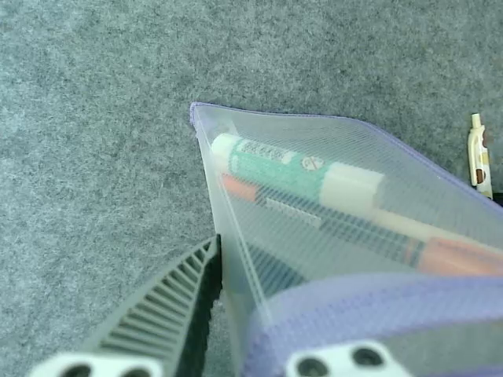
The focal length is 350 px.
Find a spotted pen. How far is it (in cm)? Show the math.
Location: (479, 153)
Endpoints: (468, 157), (488, 155)
Apparent size = √((488 - 468)² + (157 - 155)²) = 20 px
Physical size ≈ 1.8 cm
Distance from the camera = focal length · physical size / apparent size = 350 · 1.8 / 20 = 31.5 cm
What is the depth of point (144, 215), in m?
0.26
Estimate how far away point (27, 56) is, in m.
0.23
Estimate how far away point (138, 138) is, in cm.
24.9
